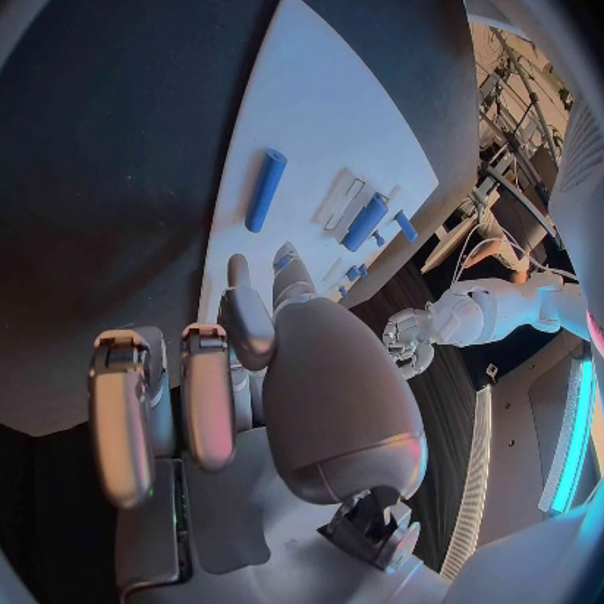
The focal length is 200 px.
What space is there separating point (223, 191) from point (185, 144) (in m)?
0.037

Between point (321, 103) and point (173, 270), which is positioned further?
point (173, 270)

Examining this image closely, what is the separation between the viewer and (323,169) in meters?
0.152

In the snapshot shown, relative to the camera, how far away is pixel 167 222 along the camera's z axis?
0.109 meters

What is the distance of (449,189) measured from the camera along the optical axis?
1.239 ft

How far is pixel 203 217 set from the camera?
0.411 feet

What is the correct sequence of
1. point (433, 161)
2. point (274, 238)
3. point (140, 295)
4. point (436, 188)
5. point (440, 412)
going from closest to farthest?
point (140, 295)
point (274, 238)
point (433, 161)
point (436, 188)
point (440, 412)

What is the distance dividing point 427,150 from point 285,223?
0.217 meters

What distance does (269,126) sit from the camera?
102 mm

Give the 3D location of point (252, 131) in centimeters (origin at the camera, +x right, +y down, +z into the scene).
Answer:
(-2.7, -8.1, 9.8)

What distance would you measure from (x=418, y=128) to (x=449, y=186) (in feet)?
0.972

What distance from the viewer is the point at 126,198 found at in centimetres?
7.9

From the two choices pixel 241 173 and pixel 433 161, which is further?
pixel 433 161

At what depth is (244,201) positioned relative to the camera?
133mm

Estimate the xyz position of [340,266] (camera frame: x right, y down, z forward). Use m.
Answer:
(0.068, -0.050, 0.339)

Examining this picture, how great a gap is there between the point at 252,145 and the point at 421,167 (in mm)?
253

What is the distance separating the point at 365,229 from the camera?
0.692ft

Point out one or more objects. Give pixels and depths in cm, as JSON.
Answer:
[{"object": "bar", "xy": [266, 188], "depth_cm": 11.8}]
